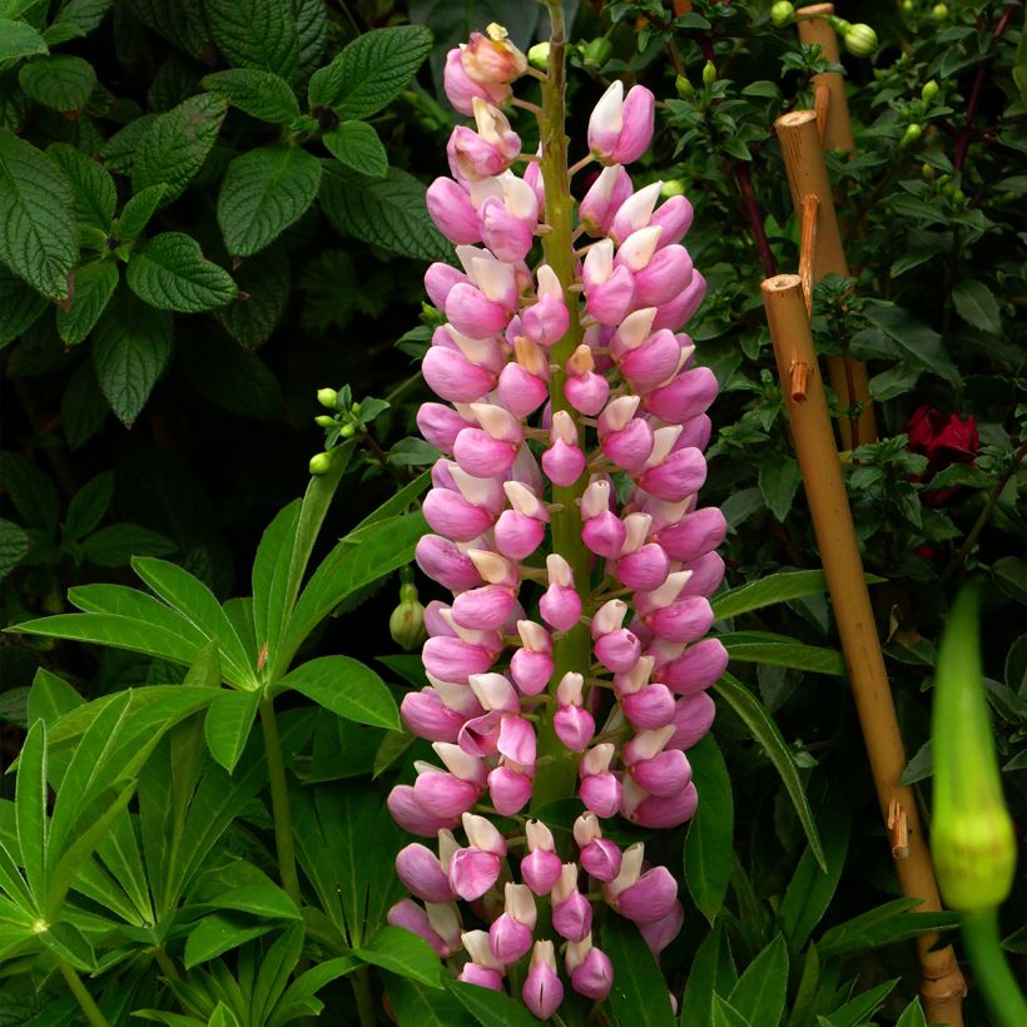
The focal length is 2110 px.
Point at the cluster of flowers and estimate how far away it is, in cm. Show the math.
Position in the image: (516, 515)
Edge pixels: (516, 49), (546, 1011)
Size in the image = √((546 − 516)² + (1011 − 49)²) = 962 px
Actual size ≈ 27.6 cm
Distance = focal length × actual size ÷ size in the image = 2110 × 27.6 ÷ 962 = 60.5 cm
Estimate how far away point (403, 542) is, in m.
0.667
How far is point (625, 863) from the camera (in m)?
0.630
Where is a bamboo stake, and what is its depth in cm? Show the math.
Position in the image: (824, 258)
Edge pixels: (794, 110), (862, 443)
Size in the image = √((862 − 794)² + (443 − 110)²) = 340 px
Actual size ≈ 11.3 cm
Distance = focal length × actual size ÷ size in the image = 2110 × 11.3 ÷ 340 = 70.1 cm
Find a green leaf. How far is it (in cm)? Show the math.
Position in the image: (774, 752)
Edge pixels: (729, 674), (824, 869)
Size in the image = √((824 − 729)² + (869 − 674)²) = 217 px
Actual size ≈ 6.7 cm
Distance = focal length × actual size ÷ size in the image = 2110 × 6.7 ÷ 217 = 65.1 cm
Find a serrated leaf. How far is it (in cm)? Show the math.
Position in the image: (130, 353)
Edge pixels: (124, 425), (134, 297)
Size in the image = √((134 − 124)² + (425 − 297)²) = 128 px
Actual size ≈ 4.9 cm
Distance = focal length × actual size ÷ size in the image = 2110 × 4.9 ÷ 128 = 80.8 cm
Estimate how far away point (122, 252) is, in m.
0.788
